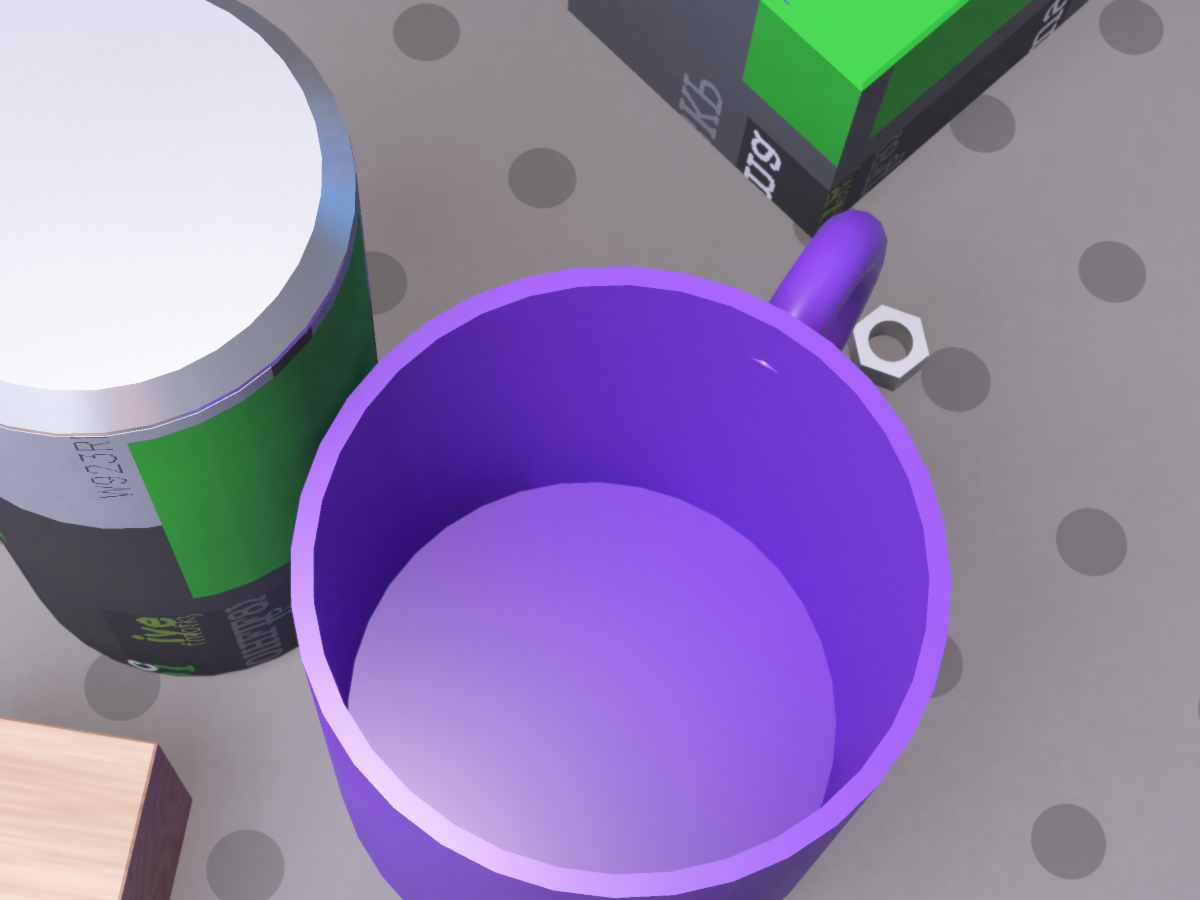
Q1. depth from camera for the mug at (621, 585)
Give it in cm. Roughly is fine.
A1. I'd say 37 cm.

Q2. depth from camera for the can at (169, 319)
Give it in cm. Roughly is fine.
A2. I'd say 26 cm.

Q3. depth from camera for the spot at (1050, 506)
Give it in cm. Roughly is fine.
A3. I'd say 39 cm.

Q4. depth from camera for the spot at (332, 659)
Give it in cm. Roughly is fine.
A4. I'd say 32 cm.

